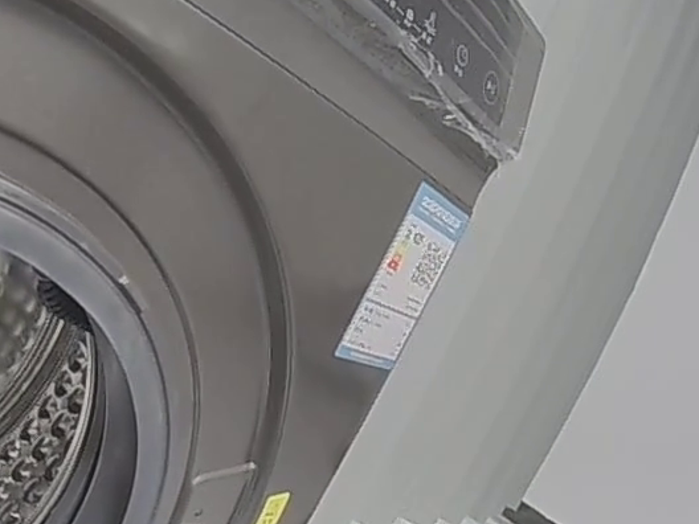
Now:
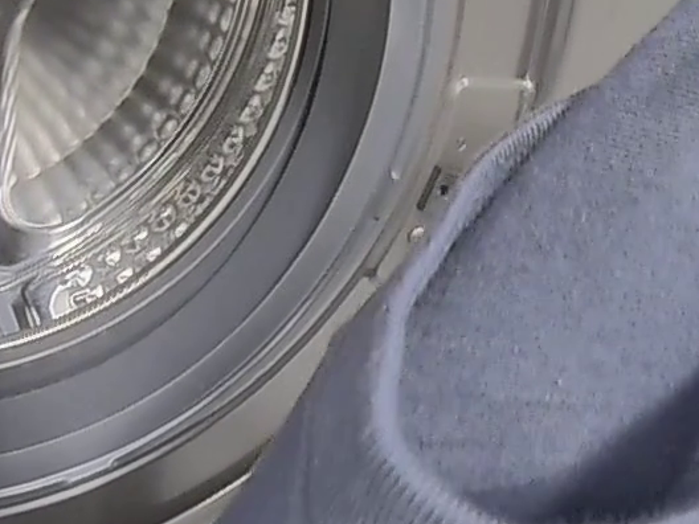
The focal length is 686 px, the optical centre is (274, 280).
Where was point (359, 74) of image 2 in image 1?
[117, 485]
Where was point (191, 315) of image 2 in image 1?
out of view
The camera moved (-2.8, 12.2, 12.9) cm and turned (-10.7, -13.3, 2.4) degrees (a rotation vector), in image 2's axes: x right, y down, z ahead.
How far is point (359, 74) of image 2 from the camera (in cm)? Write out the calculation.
Same point in image 1: (117, 485)
Lens distortion: too large to triangulate
Estimated depth ≈ 25.6 cm
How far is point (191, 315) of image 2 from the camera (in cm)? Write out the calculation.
Same point in image 1: out of view, so can't triangulate
Estimated depth ≈ 30.7 cm
